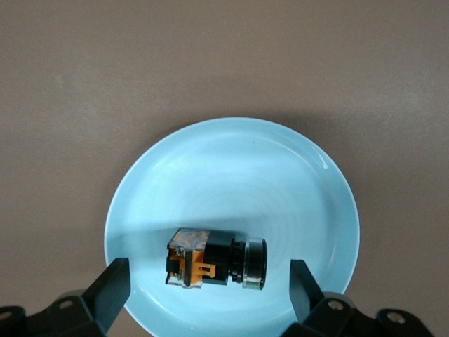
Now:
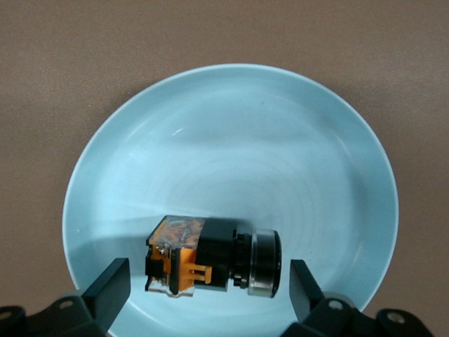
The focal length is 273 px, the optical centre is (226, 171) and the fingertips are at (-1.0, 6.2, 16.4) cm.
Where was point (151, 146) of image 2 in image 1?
[170, 174]
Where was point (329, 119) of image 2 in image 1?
[303, 153]
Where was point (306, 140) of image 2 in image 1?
[287, 170]
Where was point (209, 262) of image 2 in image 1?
[213, 261]
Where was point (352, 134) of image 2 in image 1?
[321, 165]
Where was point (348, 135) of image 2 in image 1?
[318, 166]
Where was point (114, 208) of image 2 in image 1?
[140, 221]
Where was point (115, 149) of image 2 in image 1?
[143, 178]
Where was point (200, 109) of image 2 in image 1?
[207, 148]
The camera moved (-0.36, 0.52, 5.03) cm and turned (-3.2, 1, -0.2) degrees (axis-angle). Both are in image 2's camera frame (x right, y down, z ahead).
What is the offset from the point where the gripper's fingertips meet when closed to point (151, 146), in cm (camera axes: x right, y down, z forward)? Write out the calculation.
Same point in image 1: (170, 174)
Lens distortion: small
With the camera's turn undone = (170, 174) rotated by (3.2, -1, 0.2) degrees = (165, 159)
Shift in x = 165 - 151 = 14 px
Pixels from centre = 165 - 226 = -61 px
Depth = (focal length * move right - pixels from centre * move ahead) / shift = (273 * (-0.36) - (-61) * 5.03) / 14 = (-98.28 - (-306.83)) / 14 = 208.55 / 14 = 14.9 cm
Right of the camera = (x - centre x) * depth / focal length = (151 - 226) * 14.9 / 273 = -4.1 cm
Down from the camera = (y - centre y) * depth / focal length = (146 - 171) * 14.9 / 273 = -1.4 cm
Offset = (right, down, depth) - fingertips = (-4.1, -1.4, 14.9) - (-1.0, 6.2, 16.4) = (-3.1, -7.6, -1.5) cm
Is that point where the fingertips would close? no
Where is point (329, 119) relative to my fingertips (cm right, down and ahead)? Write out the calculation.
Same point in image 1: (303, 153)
Lens distortion: small
With the camera's turn undone = (303, 153) rotated by (3.2, -1, 0.2) degrees = (298, 138)
Shift in x = 298 - 329 = -31 px
Pixels from centre = 298 - 226 = 72 px
Depth = (focal length * move right - pixels from centre * move ahead) / shift = (273 * (-0.36) - 72 * 5.03) / (-31) = (-98.28 - 362.16) / (-31) = -460.44 / (-31) = 14.9 cm
Right of the camera = (x - centre x) * depth / focal length = (329 - 226) * 14.9 / 273 = 5.6 cm
Down from the camera = (y - centre y) * depth / focal length = (119 - 171) * 14.9 / 273 = -2.8 cm
Offset = (right, down, depth) - fingertips = (5.6, -2.8, 14.9) - (-1.0, 6.2, 16.4) = (6.6, -9.0, -1.5) cm
Is that point where the fingertips would close? no
